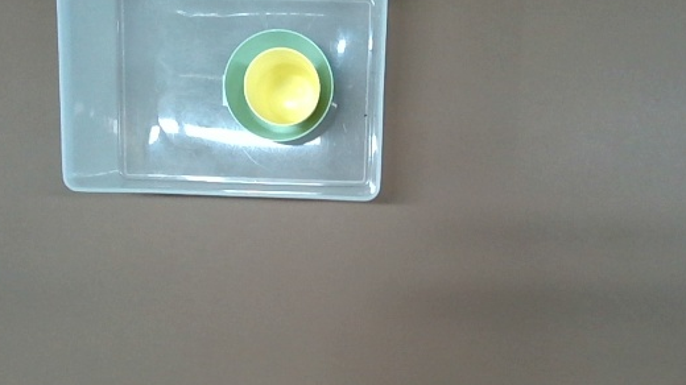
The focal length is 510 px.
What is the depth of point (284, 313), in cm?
62.6
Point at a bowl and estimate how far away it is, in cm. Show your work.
Location: (243, 66)
Edges: (261, 137), (296, 31)
Size in the image = sqrt((296 - 261)^2 + (137 - 31)^2) = 112 px
Physical size: about 12.1 cm
Distance from the camera = focal length * physical size / size in the image = 510 * 12.1 / 112 = 55.1 cm
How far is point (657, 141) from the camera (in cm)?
60.1
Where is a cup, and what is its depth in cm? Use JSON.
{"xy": [282, 86], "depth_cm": 56.5}
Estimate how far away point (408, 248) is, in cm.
61.7
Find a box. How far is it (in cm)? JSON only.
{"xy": [89, 70], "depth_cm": 54.3}
